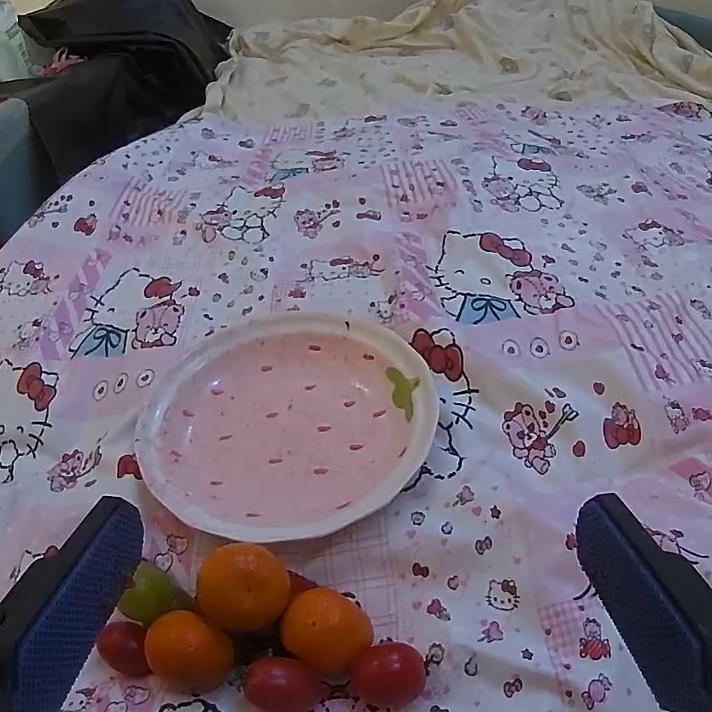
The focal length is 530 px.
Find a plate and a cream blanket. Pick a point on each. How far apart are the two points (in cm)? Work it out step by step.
Plate: at (294, 423), depth ≈ 36.0 cm
Cream blanket: at (554, 34), depth ≈ 117.3 cm
Gap in the image plane ≈ 107.2 cm
Depth gap = 117.3 − 36.0 = 81.3 cm
Straight-line distance = √(gap in the image plane² + depth gap²) = √(107.2² + 81.3²) = 134.5 cm
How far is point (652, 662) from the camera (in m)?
0.069
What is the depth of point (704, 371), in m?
0.319
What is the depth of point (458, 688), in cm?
20.6
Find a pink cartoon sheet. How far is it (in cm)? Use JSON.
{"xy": [635, 308], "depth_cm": 38.1}
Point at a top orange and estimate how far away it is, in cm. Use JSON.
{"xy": [242, 581], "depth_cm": 21.9}
